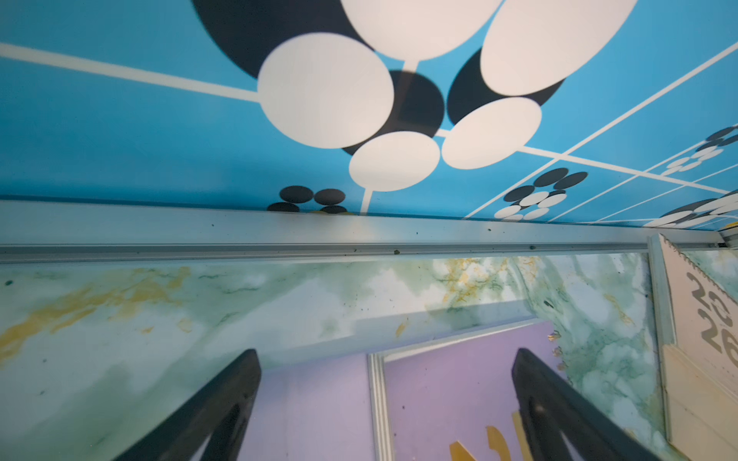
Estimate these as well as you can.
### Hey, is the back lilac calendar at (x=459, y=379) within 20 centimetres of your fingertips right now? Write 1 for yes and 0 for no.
1

